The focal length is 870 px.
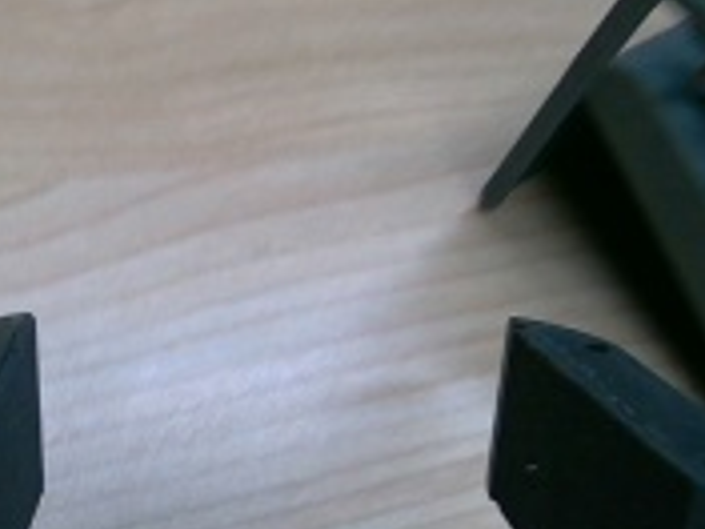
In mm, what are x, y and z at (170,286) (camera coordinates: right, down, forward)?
(-34, 4, 160)

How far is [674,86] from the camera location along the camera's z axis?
16.8 cm

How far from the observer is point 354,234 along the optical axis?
18.2 centimetres

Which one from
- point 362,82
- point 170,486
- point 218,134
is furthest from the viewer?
point 362,82

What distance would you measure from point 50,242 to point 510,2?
0.474ft

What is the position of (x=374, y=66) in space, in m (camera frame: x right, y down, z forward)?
(0.004, -0.046, 0.211)

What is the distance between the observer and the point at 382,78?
0.688 ft

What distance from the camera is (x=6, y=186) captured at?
15.9cm

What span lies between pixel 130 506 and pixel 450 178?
0.337 feet

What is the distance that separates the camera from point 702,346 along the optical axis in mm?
197

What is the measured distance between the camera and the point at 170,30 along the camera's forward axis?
196 millimetres

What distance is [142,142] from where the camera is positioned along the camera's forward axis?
0.175 m

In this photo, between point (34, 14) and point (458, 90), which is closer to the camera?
point (34, 14)

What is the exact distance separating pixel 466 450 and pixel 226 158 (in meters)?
0.075

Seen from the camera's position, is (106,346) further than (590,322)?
No

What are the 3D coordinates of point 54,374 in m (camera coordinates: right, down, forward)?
(-0.051, 0.019, 0.142)

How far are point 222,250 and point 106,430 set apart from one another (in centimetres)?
4.4

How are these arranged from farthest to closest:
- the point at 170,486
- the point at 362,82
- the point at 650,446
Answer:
1. the point at 362,82
2. the point at 170,486
3. the point at 650,446

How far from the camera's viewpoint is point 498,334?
180mm

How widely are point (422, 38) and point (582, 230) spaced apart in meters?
0.061

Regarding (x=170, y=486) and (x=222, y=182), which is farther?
(x=222, y=182)

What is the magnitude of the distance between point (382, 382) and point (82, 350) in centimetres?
5.6

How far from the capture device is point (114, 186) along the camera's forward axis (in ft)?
0.549
